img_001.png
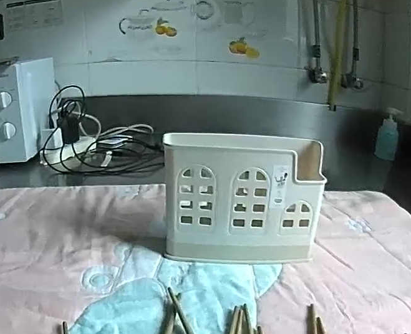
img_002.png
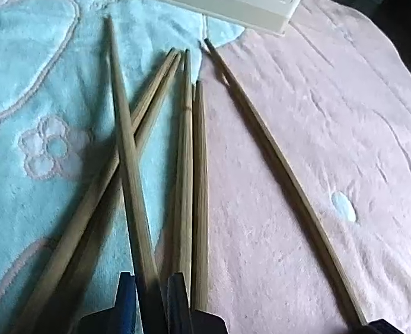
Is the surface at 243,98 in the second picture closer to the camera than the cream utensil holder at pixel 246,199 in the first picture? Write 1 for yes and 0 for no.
1
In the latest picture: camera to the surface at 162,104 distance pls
About 21.0 cm.
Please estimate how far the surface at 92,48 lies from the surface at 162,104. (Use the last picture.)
About 6.4 cm.
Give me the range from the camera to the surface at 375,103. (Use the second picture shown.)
About 34.1 cm.
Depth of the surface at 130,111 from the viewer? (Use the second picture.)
About 19.6 cm.
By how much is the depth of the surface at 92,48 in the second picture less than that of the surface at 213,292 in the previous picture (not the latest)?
17.5 cm.
